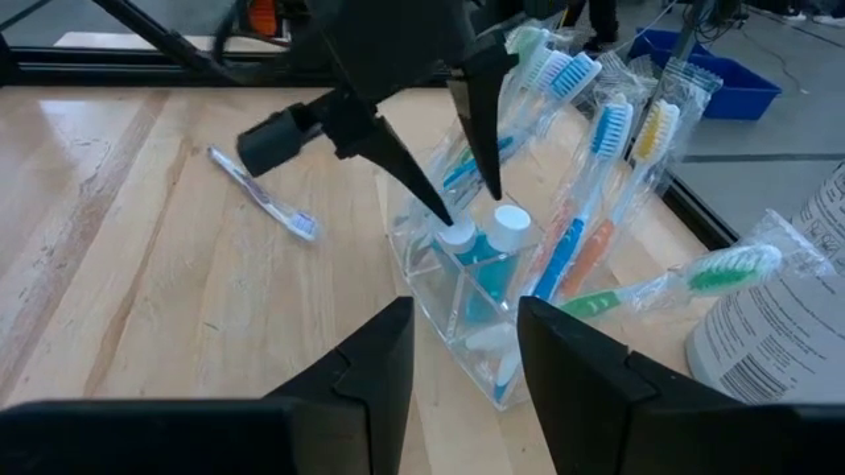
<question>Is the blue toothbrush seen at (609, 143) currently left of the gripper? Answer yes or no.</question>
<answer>No.</answer>
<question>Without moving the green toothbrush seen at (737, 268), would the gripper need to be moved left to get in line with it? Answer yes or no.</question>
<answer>No.</answer>
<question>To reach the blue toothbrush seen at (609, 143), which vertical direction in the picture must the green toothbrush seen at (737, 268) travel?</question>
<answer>up</answer>
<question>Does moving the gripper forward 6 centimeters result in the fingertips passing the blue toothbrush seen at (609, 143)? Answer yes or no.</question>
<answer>No.</answer>
